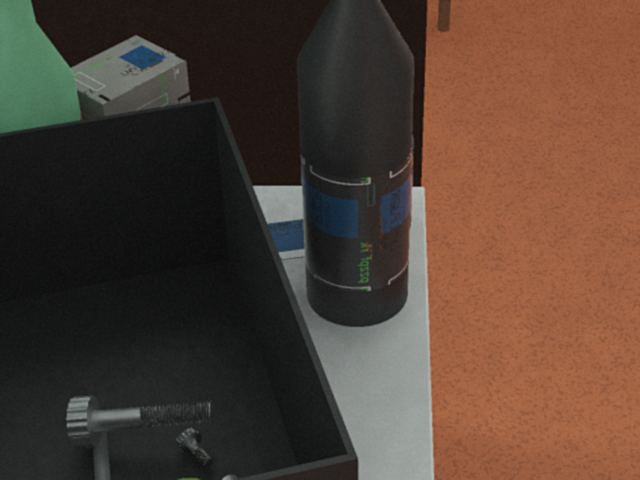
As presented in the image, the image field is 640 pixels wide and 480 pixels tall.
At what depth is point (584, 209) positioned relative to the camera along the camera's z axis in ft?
7.653

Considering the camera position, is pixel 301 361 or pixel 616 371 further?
pixel 616 371

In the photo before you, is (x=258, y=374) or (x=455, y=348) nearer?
(x=258, y=374)

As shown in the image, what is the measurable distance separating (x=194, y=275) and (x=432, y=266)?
1164mm

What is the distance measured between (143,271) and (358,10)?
33.8 cm

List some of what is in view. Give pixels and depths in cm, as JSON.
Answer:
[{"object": "bolt", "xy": [192, 444], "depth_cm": 92.3}]

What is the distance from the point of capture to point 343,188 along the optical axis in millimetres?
951

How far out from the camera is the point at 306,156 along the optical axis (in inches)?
37.77

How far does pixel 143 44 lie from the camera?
3.569 ft

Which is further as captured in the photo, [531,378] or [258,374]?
[531,378]

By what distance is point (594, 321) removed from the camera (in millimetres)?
2094

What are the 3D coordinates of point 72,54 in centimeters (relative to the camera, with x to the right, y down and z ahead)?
(-30.4, -22.8, 152.3)

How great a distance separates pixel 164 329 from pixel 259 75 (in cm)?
56.5

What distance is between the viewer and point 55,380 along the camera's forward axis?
39.26 inches

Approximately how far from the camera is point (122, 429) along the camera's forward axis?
918mm

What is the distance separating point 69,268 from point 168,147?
0.145 metres

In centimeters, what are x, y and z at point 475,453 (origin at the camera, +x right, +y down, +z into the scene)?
(23.5, 32.3, 187.4)

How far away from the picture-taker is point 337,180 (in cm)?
94.8
